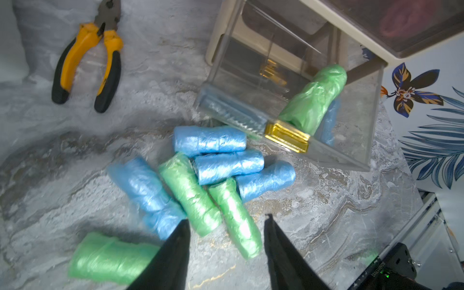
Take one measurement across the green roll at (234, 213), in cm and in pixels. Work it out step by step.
Physical span ~ 10.4 cm
Edges: (220, 183), (255, 256)
Apparent span = sqrt((255 - 220)**2 + (256 - 183)**2) = 81 px
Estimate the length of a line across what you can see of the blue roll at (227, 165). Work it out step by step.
Physical span ~ 10.0 cm
Edges: (195, 171), (263, 159)
Apparent span = sqrt((263 - 195)**2 + (171 - 159)**2) = 69 px
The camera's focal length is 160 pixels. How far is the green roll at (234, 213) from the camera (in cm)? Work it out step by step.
Depth = focal length * physical span / apparent span = 160 * 10.4 / 81 = 20.5 cm
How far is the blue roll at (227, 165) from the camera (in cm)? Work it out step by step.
Depth = focal length * physical span / apparent span = 160 * 10.0 / 69 = 23.2 cm
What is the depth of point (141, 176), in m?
0.189
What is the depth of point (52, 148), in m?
0.193
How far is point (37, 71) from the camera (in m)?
0.199
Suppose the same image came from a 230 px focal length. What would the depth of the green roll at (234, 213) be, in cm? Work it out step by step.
Depth = focal length * physical span / apparent span = 230 * 10.4 / 81 = 29.5 cm
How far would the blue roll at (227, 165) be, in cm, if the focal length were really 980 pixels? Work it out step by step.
Depth = focal length * physical span / apparent span = 980 * 10.0 / 69 = 142.0 cm
